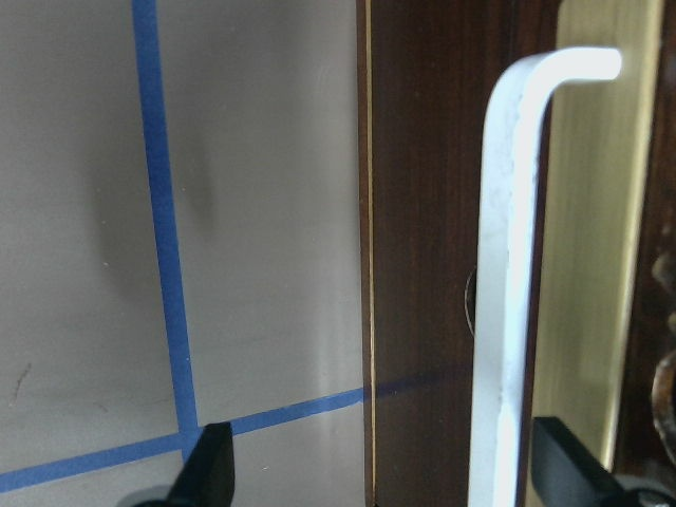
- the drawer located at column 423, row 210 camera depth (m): 0.22
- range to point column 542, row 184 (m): 0.15
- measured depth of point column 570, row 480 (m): 0.12
